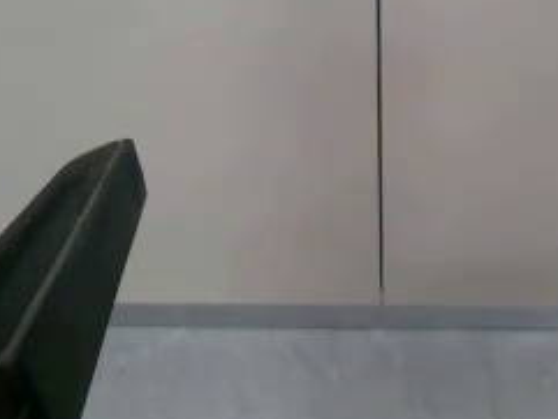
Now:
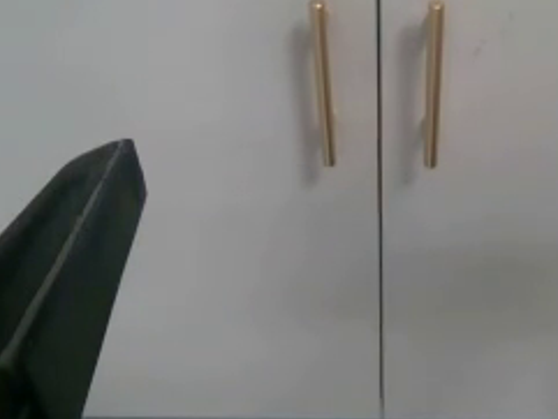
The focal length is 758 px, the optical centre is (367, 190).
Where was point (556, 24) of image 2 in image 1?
out of view
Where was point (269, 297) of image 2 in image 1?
[240, 120]
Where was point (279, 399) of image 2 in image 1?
[256, 277]
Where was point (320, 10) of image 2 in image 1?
out of view
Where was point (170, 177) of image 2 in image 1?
out of view
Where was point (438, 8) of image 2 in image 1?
out of view
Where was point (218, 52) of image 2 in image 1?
out of view
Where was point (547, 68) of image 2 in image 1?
out of view
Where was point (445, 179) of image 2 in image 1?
out of view
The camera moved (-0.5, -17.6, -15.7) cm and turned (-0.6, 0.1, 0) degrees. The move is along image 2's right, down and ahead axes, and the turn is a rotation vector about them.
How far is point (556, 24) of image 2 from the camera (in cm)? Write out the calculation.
Match in image 1: out of view, so can't triangulate
Depth ~ 54.0 cm
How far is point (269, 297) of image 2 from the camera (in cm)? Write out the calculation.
Match in image 1: (240, 120)
Lens distortion: small
Corrected for the turn = (240, 120) rotated by (0.6, -0.1, 0) degrees = (239, 112)
Parallax in y = 112 - 297 = -185 px
Pixels from centre = 112 - 190 = -78 px
Depth = (focal length * move down - pixels from centre * move ahead) / parallax = (758 * (-17.6) - (-78) * (-15.7)) / (-185) = (-13340.8 - 1224.6) / (-185) = -14565.4 / (-185) = 78.7 cm
